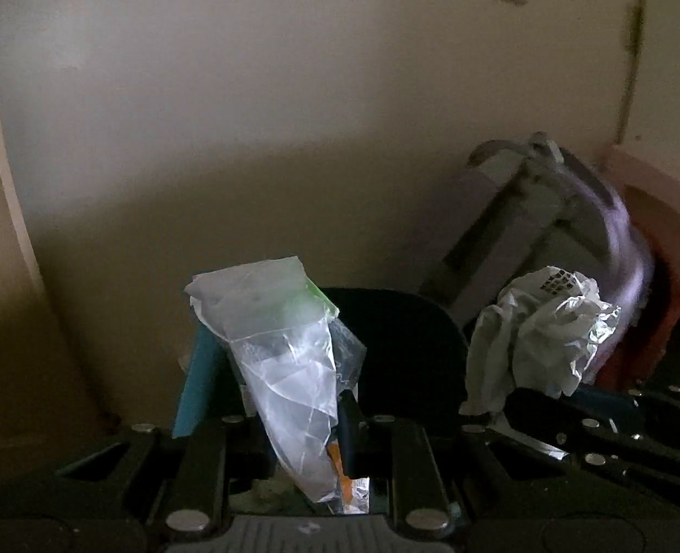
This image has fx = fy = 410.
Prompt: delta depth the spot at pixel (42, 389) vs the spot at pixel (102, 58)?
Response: around 16.2cm

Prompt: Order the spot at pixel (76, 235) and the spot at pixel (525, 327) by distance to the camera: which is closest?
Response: the spot at pixel (525, 327)

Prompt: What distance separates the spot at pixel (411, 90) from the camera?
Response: around 51.2cm

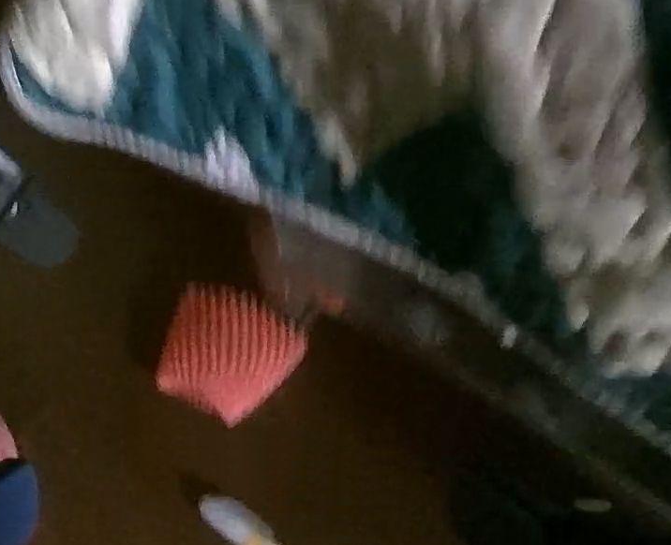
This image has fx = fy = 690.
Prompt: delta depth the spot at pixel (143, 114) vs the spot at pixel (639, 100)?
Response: around 16.3cm

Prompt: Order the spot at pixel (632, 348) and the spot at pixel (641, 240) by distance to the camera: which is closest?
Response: the spot at pixel (641, 240)

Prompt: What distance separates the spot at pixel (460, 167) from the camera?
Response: around 23.1cm

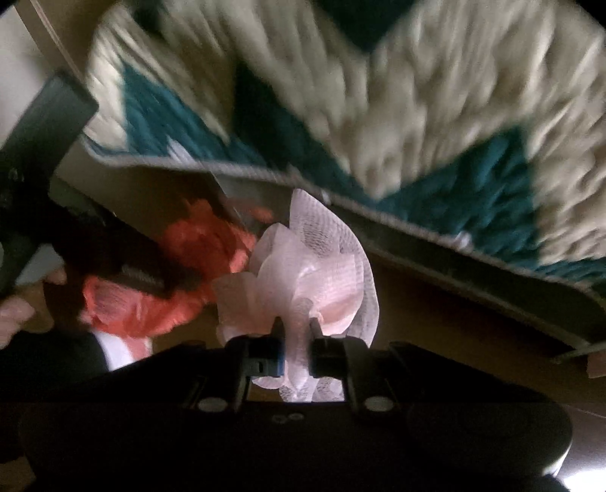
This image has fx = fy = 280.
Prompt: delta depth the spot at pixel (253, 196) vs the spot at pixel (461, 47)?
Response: around 28.2cm

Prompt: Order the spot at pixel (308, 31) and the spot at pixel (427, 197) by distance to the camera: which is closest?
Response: the spot at pixel (308, 31)

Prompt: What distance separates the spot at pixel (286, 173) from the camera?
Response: around 22.3cm

